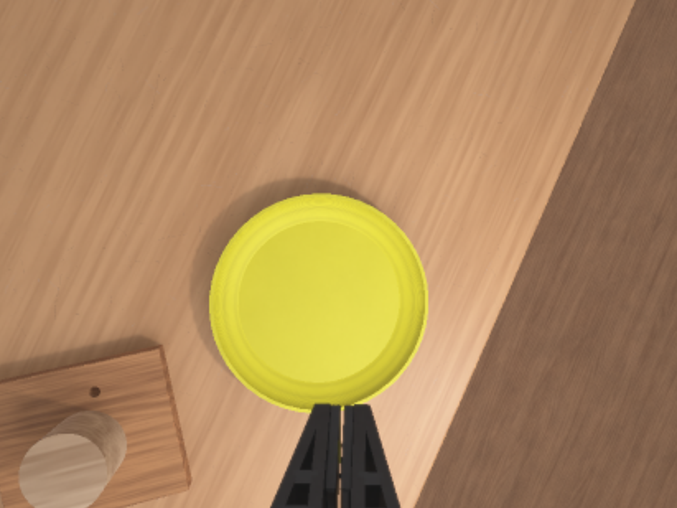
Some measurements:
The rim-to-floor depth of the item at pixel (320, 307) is 1.4 centimetres.
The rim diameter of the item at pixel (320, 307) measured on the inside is 15.3 centimetres.
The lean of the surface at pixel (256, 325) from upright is 90°.
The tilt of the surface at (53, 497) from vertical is 90°.
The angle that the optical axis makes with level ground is 83°.
